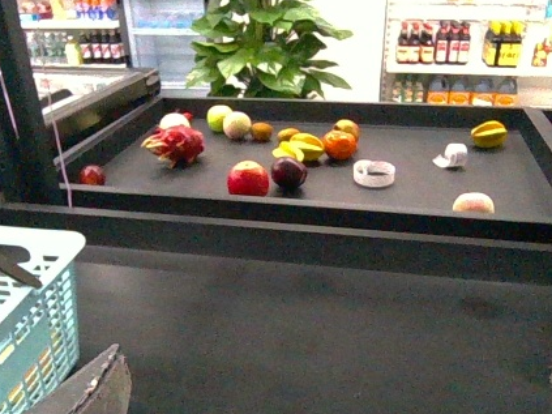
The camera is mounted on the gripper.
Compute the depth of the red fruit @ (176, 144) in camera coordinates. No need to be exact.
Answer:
127 centimetres
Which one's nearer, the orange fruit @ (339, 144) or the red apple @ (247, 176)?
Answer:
the red apple
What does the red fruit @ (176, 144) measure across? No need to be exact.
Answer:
11 centimetres
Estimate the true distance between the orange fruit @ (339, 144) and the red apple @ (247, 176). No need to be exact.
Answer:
31 centimetres
